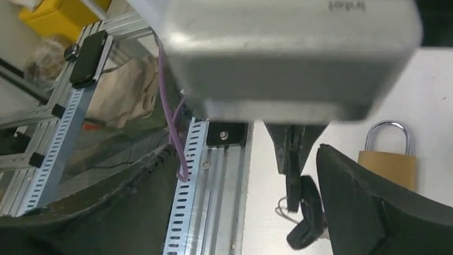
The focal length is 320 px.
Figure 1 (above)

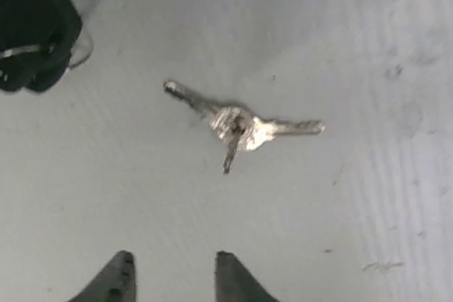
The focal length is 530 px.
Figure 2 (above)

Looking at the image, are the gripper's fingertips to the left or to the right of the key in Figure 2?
right
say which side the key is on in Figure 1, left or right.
right
